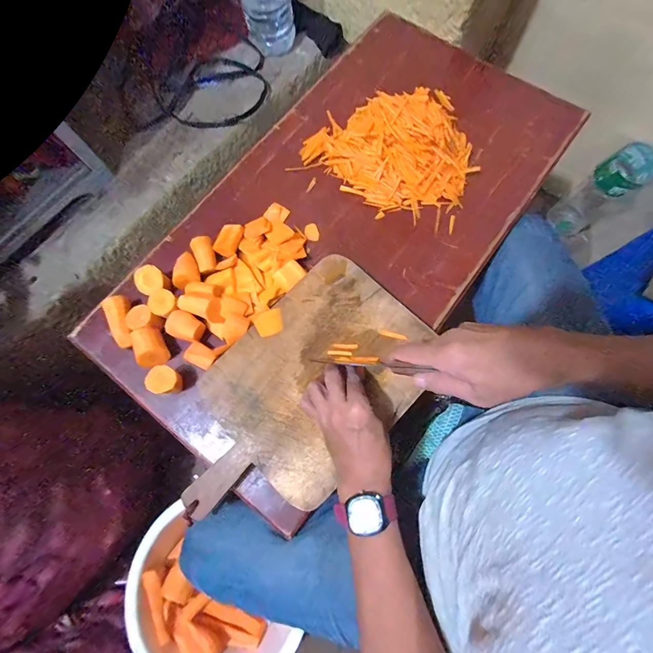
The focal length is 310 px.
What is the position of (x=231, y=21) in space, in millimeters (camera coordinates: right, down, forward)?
(-194, -624, 642)

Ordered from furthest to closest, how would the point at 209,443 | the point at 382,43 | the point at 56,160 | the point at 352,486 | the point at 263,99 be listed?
the point at 263,99
the point at 382,43
the point at 56,160
the point at 209,443
the point at 352,486

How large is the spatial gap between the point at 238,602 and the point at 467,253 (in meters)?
0.59

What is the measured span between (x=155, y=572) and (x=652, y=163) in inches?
57.68

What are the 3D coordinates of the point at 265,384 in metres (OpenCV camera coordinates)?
(-0.084, 0.080, 0.430)

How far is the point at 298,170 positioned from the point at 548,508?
1.841 ft

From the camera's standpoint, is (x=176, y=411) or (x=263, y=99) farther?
(x=263, y=99)

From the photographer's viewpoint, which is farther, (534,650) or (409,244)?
(409,244)

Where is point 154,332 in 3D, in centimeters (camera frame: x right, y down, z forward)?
(-24.6, 0.9, 44.9)

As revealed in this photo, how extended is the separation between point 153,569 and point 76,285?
59.1 centimetres

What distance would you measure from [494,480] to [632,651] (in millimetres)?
134

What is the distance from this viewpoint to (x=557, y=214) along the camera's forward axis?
970 mm

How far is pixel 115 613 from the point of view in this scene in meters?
0.64

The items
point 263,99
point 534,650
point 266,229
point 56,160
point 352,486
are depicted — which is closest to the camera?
point 534,650

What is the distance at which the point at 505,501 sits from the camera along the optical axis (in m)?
0.24

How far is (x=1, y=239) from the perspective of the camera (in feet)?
1.79

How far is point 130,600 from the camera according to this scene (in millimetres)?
608

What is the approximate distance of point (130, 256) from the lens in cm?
64.3

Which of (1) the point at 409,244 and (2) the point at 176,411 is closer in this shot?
(2) the point at 176,411

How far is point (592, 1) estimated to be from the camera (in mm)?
571

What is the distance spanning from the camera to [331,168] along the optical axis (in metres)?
0.54

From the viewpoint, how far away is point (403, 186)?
515 mm

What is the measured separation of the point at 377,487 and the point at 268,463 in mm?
143
